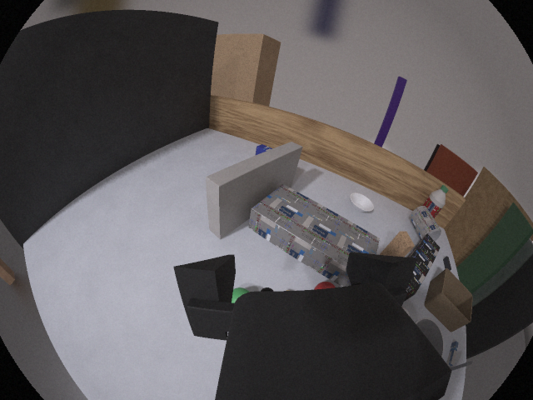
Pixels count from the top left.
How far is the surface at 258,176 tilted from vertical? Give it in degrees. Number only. 0
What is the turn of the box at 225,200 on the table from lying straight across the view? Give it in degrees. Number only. 51
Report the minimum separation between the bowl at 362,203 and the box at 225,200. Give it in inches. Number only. 6.8
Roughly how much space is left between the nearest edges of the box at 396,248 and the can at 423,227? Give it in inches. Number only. 6.5
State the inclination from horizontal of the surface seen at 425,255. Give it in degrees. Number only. 0
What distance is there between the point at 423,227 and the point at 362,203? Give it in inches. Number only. 8.5
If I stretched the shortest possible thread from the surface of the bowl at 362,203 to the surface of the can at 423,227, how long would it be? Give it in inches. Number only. 6.2
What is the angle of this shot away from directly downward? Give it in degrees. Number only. 50
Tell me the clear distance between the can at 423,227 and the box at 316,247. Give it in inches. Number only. 9.0
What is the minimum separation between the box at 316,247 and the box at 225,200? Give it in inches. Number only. 0.4
